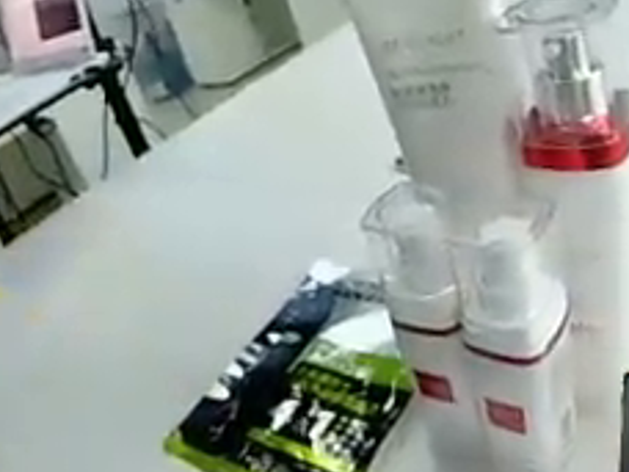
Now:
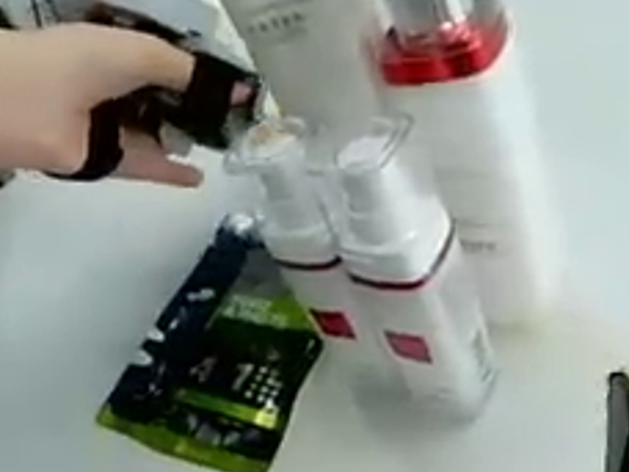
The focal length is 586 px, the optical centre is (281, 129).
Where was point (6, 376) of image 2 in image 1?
[68, 383]
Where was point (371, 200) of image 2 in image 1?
[504, 276]
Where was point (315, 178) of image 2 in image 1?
[453, 249]
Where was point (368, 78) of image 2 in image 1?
[505, 156]
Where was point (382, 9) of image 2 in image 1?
[528, 92]
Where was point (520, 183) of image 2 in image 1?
out of view
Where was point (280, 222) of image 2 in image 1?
[408, 285]
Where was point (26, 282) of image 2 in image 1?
[99, 295]
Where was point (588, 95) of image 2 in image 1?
out of view
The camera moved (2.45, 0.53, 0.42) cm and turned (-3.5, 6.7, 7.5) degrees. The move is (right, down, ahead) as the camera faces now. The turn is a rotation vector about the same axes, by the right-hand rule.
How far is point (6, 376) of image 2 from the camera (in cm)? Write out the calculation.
In image 1: (68, 383)
Lens distortion: too large to triangulate
Depth ≈ 33.4 cm
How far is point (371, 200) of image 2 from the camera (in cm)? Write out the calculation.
In image 1: (504, 276)
Lens distortion: too large to triangulate
Depth ≈ 15.2 cm
